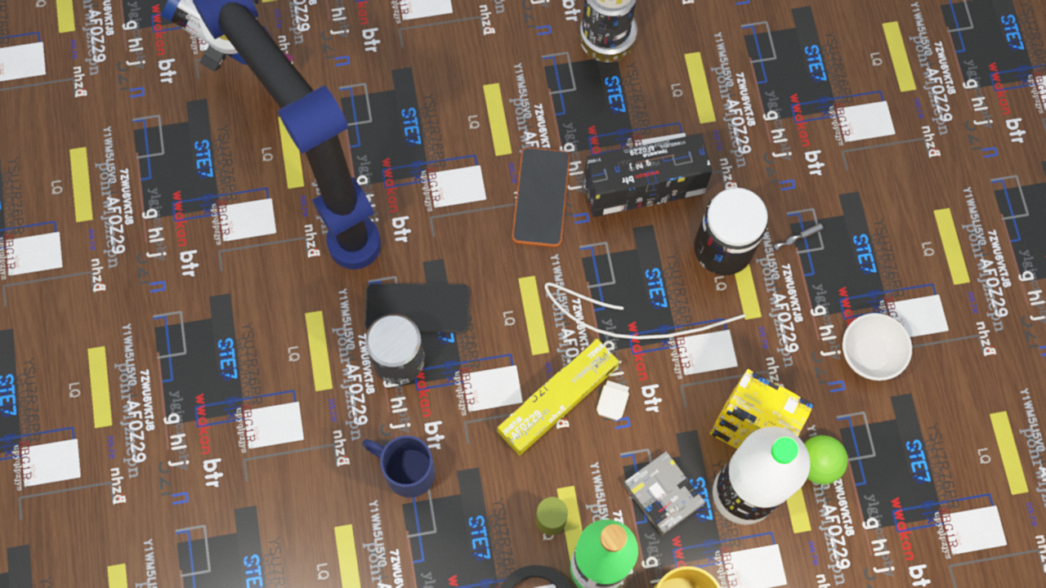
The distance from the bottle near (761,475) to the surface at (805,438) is 0.3 metres.
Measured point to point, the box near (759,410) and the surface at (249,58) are 0.8 metres apart.
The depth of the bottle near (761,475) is 1.8 metres.
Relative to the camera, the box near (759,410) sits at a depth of 1.9 metres.
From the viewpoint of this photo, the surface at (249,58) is 1.8 metres away.
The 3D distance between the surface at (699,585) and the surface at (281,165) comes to 0.9 metres.
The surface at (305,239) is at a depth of 2.1 metres.
